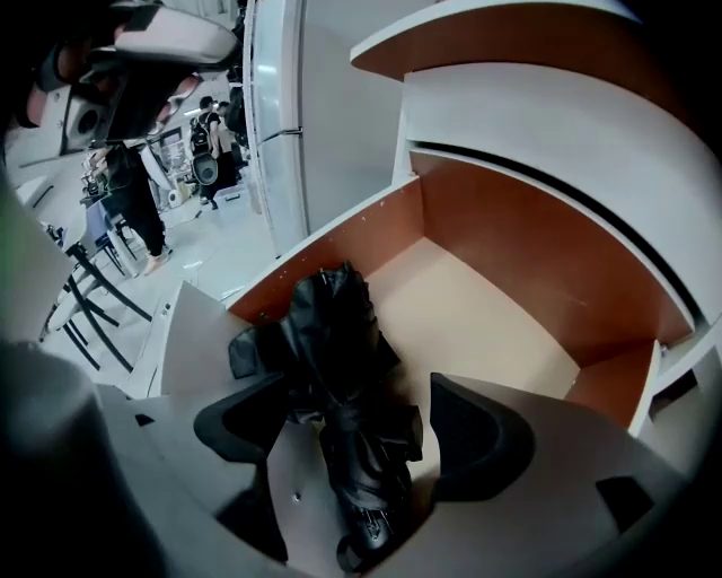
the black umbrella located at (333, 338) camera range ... 13 cm.
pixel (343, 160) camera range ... 44 cm.
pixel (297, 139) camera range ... 34 cm.
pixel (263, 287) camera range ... 17 cm.
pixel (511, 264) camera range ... 14 cm.
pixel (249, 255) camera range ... 107 cm.
